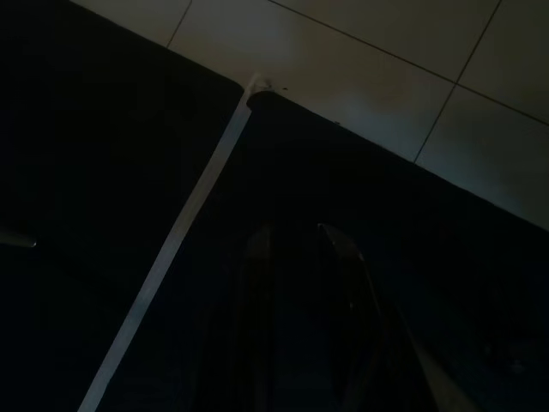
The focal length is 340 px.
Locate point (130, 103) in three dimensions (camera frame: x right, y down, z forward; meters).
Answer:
(-0.311, -0.226, 0.735)

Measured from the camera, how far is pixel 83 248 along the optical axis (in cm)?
72.2

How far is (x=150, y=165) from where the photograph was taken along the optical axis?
0.721 m

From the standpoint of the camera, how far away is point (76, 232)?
0.725 metres

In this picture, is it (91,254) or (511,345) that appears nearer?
(511,345)

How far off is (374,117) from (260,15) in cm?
32.5

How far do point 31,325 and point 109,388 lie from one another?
0.705ft

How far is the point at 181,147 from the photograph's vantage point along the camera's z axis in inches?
28.23

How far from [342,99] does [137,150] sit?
441 millimetres

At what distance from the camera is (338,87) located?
697 millimetres

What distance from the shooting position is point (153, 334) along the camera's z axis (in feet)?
2.281

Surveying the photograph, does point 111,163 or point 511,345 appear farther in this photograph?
point 111,163

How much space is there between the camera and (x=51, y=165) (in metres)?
0.741

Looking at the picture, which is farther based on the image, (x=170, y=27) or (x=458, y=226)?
(x=170, y=27)

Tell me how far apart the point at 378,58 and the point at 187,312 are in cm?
64.8

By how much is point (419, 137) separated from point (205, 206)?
451 millimetres

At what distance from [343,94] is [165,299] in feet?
1.815

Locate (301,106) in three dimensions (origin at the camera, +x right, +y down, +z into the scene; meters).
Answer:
(0.055, -0.207, 0.699)

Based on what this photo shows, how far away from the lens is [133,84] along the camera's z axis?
0.738 meters

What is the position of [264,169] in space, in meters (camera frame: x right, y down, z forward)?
(-0.020, -0.078, 0.697)

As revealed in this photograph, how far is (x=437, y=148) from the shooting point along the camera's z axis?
0.674 metres
